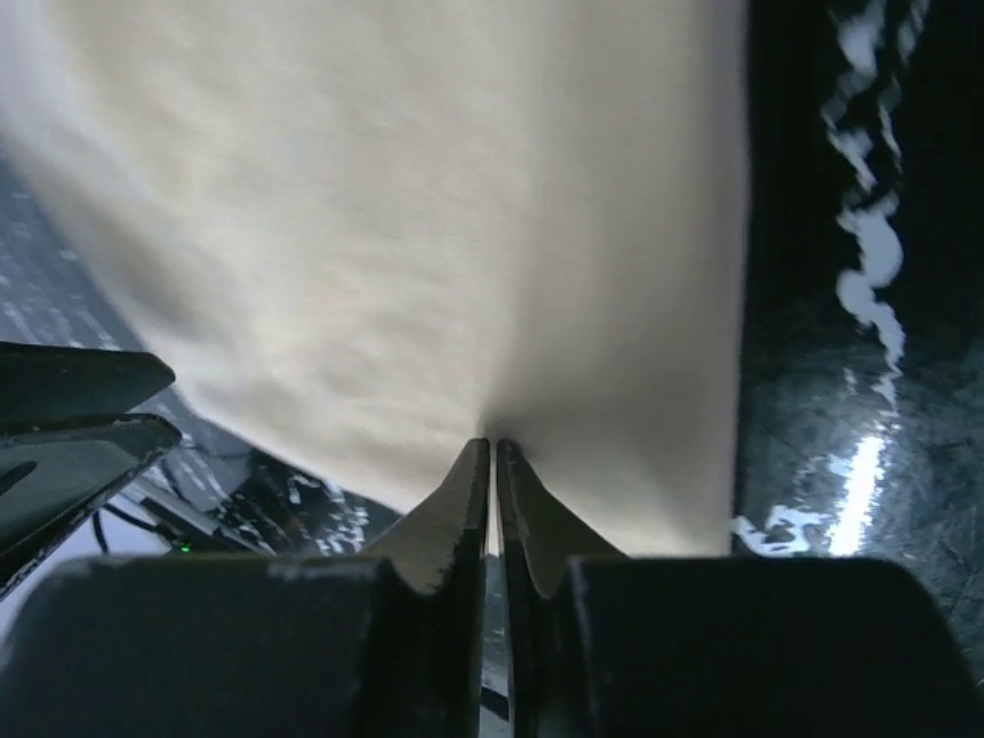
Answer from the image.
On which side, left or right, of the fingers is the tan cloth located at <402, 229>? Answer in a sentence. To reach the tan cloth located at <402, 229>, the hand has to go left.
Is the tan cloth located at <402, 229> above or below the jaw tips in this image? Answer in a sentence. The tan cloth located at <402, 229> appears above the jaw tips in the image.
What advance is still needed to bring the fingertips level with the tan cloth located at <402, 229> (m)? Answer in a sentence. In the gripper's forward direction, the gap from the tips to the tan cloth located at <402, 229> measures 0.021 m.
